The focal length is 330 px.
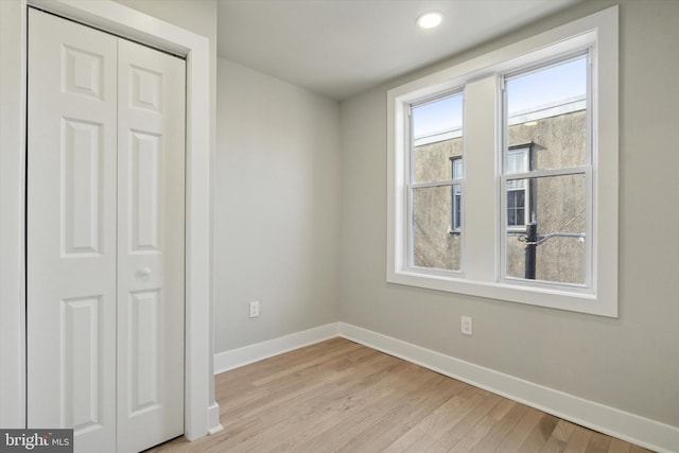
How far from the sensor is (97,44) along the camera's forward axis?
59.2 inches

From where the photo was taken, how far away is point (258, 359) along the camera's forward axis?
2.73m

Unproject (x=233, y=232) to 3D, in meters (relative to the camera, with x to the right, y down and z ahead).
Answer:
(-0.85, 0.05, 2.62)

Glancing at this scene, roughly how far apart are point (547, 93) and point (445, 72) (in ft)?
2.41

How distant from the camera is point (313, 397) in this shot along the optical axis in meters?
2.16

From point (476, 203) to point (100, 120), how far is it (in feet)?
7.60

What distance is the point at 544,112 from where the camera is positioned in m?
2.17

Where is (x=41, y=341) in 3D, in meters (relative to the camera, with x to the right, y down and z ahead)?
(-1.26, 0.49, 1.39)

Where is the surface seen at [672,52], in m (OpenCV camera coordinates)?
(1.66, -0.87, 1.63)

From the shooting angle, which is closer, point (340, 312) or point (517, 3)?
point (517, 3)

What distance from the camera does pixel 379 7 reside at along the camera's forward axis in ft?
6.35

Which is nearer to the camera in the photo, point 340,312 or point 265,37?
point 265,37

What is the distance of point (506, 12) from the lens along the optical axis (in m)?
1.96

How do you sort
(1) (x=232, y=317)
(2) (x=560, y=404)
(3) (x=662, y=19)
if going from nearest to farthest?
(3) (x=662, y=19) < (2) (x=560, y=404) < (1) (x=232, y=317)

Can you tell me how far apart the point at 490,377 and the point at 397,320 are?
84cm

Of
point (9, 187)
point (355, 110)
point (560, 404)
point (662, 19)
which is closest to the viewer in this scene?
point (9, 187)

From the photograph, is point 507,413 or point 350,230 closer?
point 507,413

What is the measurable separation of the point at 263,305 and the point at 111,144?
170cm

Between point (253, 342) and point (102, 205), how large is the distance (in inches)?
64.8

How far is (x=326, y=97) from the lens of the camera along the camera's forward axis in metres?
3.27

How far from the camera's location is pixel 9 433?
1283 mm

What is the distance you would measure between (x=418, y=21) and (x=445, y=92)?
761 mm

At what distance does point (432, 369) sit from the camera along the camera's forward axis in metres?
2.56
